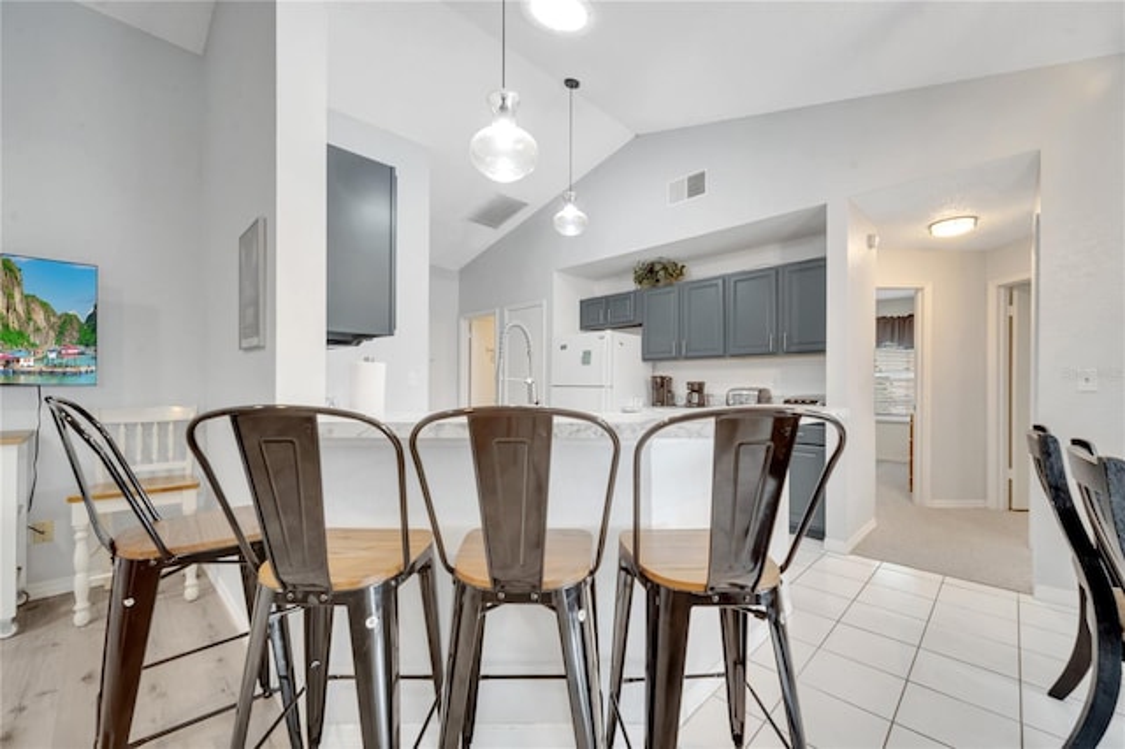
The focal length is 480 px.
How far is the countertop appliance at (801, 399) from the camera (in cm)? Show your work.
Edges: (782, 399), (824, 400)
Physical size ≈ 35.0 cm
Size in the image = √((824 - 782)² + (400 - 399)²) = 42 px
Depth = focal length · physical size / size in the image = 480 · 35.0 / 42 = 400.0 cm
